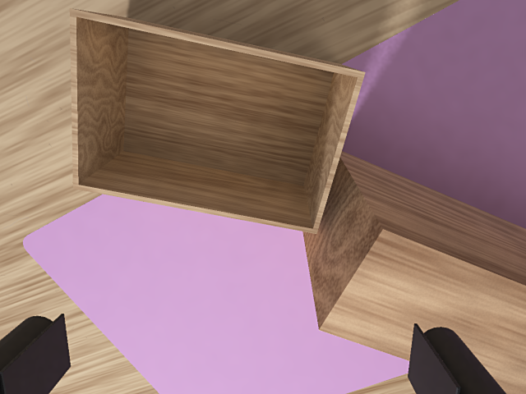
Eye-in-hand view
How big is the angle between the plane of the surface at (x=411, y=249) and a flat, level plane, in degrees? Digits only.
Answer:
0
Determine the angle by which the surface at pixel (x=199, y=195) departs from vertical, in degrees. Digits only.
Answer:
0
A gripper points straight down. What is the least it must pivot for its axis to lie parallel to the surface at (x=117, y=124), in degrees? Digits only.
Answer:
0
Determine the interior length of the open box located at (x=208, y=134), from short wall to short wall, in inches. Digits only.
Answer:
5.3
